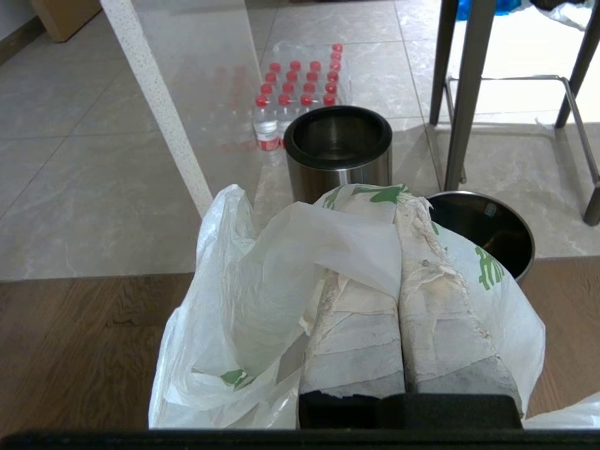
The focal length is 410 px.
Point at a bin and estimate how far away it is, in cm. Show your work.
Position in the image: (338, 138)
Endpoints: (288, 161), (391, 140)
Apparent size = √((391 − 288)² + (161 − 140)²) = 105 px
Physical size ≈ 19.2 cm
Depth = focal length × physical size ÷ apparent size = 410 × 19.2 ÷ 105 = 75.0 cm
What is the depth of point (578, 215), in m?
1.008
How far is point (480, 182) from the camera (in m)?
1.105
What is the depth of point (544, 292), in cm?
86.8
